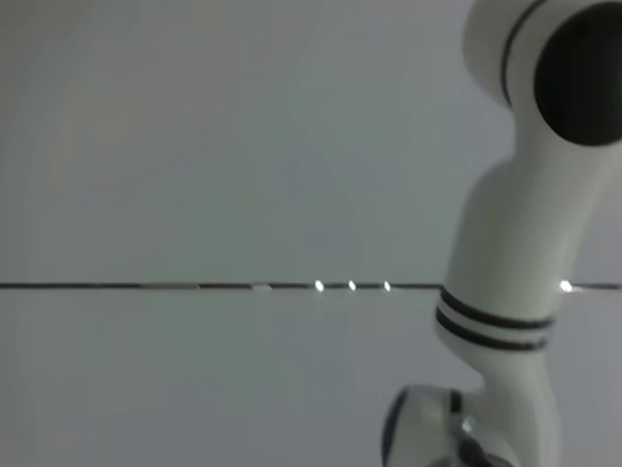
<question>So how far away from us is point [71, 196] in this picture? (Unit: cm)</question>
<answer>75.4 cm.</answer>
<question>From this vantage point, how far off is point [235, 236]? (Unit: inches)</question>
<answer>30.6 in.</answer>
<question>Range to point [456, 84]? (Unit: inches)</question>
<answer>30.7 in.</answer>
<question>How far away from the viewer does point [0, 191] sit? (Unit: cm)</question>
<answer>74.5 cm.</answer>
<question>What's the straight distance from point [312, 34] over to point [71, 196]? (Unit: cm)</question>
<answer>22.1 cm.</answer>
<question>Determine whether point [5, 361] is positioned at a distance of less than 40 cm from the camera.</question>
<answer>No.</answer>
